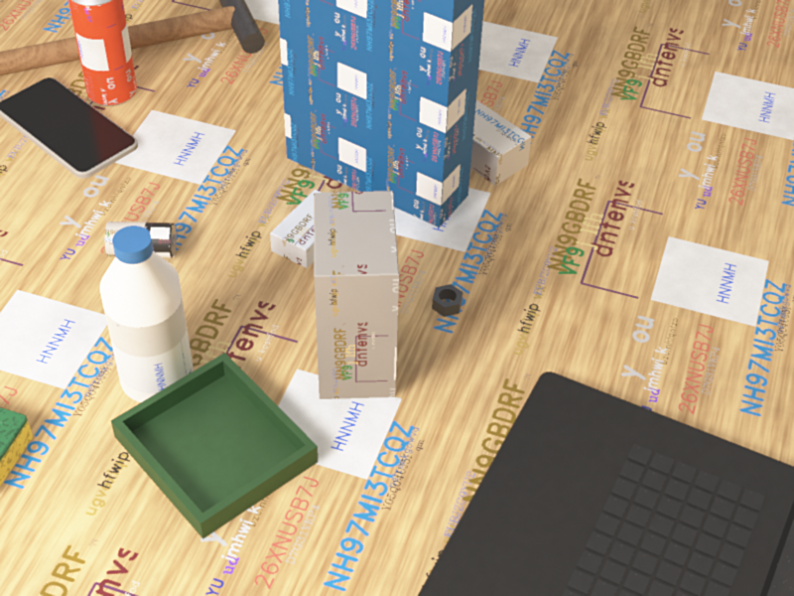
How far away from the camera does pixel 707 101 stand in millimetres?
1386

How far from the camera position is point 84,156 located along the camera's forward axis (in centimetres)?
129.3

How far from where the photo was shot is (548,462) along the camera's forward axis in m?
1.046

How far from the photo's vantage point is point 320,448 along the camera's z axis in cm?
106.6

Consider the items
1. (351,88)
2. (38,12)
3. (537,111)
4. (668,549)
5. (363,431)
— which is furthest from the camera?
(38,12)

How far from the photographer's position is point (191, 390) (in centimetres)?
109.2

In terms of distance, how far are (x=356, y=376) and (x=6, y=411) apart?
0.946ft

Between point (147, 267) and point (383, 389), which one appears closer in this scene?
point (147, 267)

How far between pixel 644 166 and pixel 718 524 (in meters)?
0.437

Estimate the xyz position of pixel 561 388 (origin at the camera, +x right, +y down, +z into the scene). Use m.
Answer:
(0.141, 0.078, 1.098)

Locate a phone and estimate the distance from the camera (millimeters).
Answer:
(66, 127), 1322 millimeters

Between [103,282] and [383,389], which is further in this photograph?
[383,389]

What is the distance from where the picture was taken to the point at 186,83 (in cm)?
138.8

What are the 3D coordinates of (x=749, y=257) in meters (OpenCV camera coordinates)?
(0.338, -0.038, 1.227)

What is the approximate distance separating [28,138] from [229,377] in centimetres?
39.4

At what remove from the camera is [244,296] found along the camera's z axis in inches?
46.43

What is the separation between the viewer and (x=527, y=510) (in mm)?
1015

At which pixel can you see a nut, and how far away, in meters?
(447,306), 1.158 meters

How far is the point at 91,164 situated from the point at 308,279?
0.267 meters
